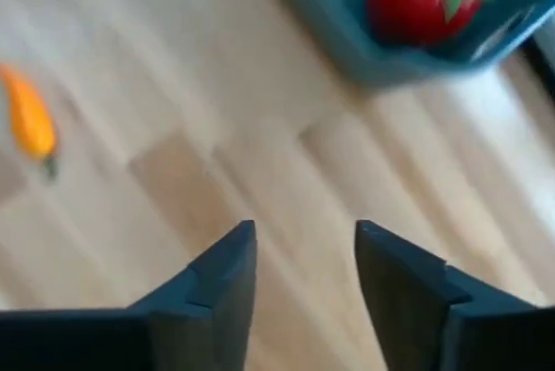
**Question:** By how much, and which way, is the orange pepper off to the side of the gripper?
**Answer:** 13.9 cm to the left

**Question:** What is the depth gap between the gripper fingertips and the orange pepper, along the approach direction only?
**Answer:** approx. 8.5 cm

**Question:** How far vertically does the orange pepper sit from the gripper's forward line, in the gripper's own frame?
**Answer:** 2.0 cm up

